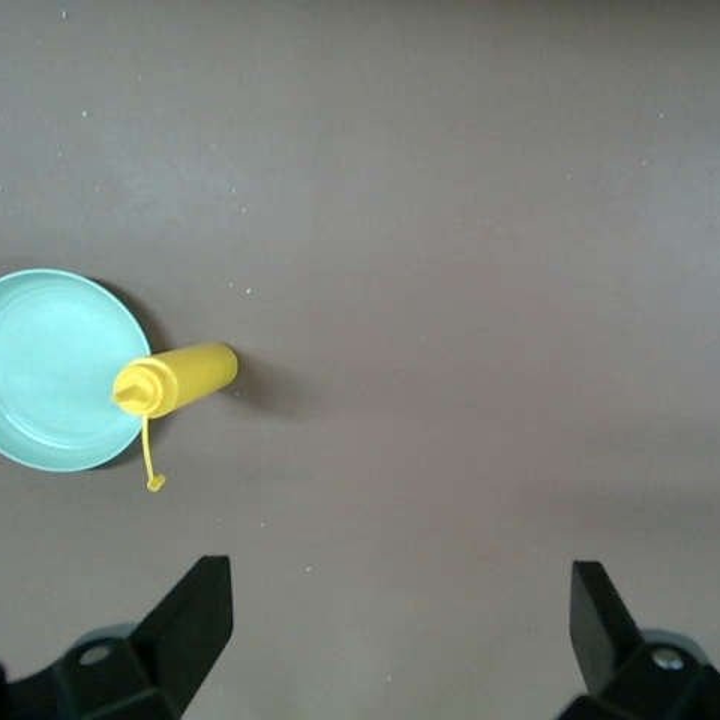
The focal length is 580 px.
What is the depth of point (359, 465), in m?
0.591
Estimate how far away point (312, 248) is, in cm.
56.0
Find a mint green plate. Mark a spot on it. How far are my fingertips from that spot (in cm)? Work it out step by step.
Where the fingertips would meet: pixel (406, 574), depth ≈ 16.4 cm
Mint green plate: pixel (48, 338), depth ≈ 57.2 cm
Forward = object depth - fingertip depth = 57.2 - 16.4 = 40.8 cm
Right of the fingertips ≈ -38.3 cm
Down from the fingertips ≈ -8.4 cm
Total distance = √(forward² + right² + down²) = √(40.8² + (-38.3)² + (-8.4)²) = 56.6 cm
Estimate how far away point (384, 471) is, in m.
0.591
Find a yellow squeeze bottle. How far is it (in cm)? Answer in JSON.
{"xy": [159, 383], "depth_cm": 43.2}
